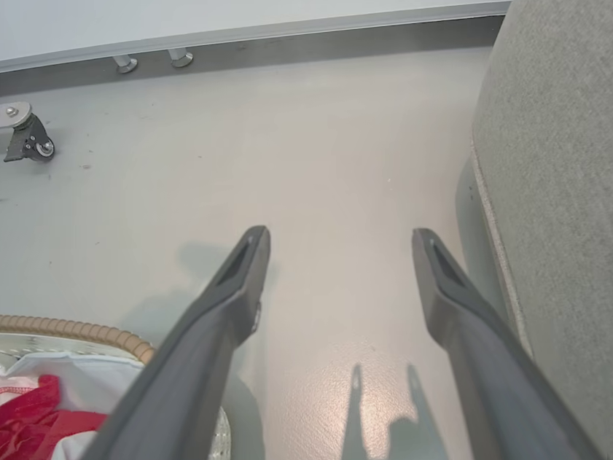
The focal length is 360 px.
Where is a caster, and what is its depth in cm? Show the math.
Position in the image: (30, 142)
Endpoints: (29, 158), (30, 114)
Span in pixels = √((30 − 29)² + (158 − 114)²) = 44 px
True span ≈ 6.2 cm
Distance = focal length × true span / span in pixels = 360 × 6.2 / 44 = 50.7 cm
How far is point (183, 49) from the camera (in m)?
0.593
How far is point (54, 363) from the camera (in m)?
0.272
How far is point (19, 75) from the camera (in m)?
0.668
